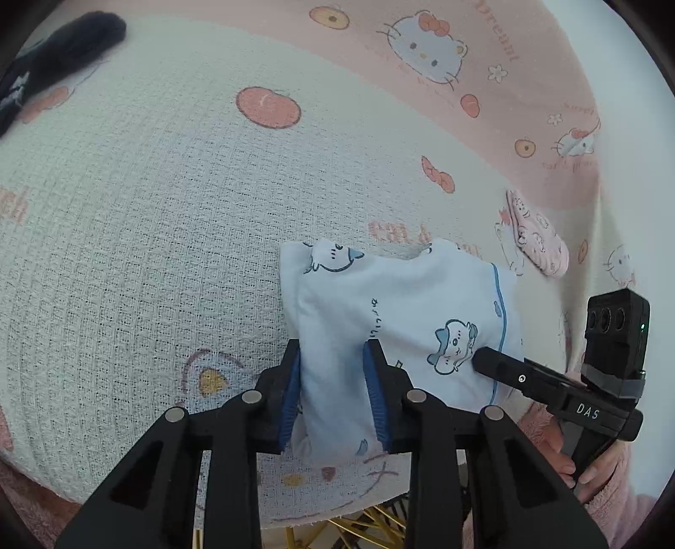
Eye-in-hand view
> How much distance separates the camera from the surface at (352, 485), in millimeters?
123 millimeters
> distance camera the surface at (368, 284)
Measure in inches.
5.6 inches
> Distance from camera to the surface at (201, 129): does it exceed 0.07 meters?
yes
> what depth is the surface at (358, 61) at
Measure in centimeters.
28.1 centimeters
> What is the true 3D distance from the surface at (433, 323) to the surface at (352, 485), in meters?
0.112 meters
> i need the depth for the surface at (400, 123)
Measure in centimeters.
27.0 centimeters
